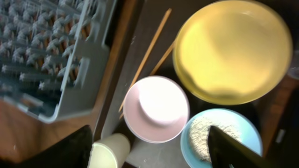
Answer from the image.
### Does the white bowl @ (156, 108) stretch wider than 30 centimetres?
No

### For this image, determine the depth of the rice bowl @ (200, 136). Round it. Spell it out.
Twenty-eight centimetres

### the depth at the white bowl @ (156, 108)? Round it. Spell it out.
Thirty-two centimetres

